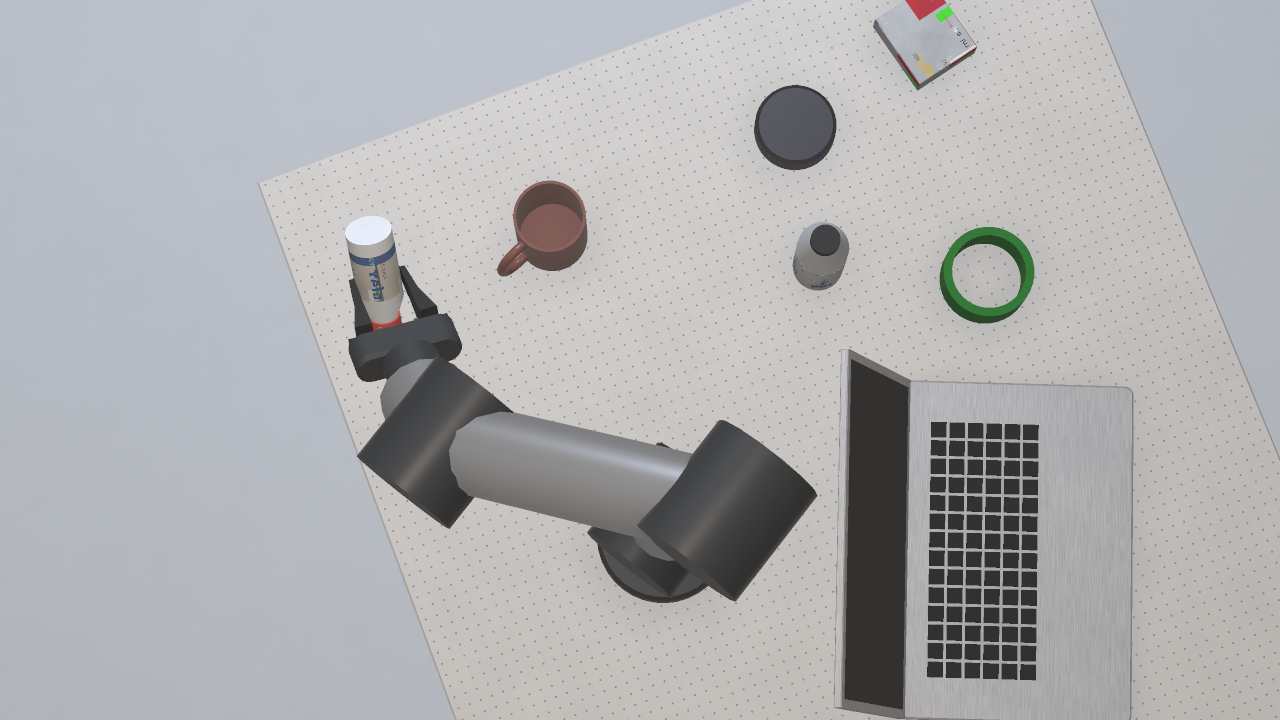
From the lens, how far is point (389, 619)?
427.6 cm

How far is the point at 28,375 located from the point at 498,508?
1121mm

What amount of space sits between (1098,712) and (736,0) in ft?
4.468

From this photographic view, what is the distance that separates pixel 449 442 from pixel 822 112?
2.475 ft

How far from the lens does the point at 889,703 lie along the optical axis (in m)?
3.327

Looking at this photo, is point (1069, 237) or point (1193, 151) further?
point (1193, 151)

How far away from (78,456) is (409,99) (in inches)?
25.10

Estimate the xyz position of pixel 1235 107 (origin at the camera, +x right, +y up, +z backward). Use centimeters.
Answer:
(78.6, 33.3, -437.6)

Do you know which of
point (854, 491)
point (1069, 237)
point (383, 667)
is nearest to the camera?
point (854, 491)

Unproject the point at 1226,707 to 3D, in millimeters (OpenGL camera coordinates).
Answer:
(600, -356, -3391)

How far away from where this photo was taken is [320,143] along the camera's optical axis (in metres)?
4.370

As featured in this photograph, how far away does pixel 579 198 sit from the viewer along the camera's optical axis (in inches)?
132.20

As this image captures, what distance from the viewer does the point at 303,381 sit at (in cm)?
432.2

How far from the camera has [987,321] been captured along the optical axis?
11.276 feet

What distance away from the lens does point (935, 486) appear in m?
3.412

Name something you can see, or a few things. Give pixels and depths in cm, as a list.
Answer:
- can (795,127): 344.6 cm
- box (924,39): 346.4 cm

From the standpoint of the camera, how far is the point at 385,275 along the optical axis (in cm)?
307.7

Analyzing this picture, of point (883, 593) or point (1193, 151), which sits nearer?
point (883, 593)
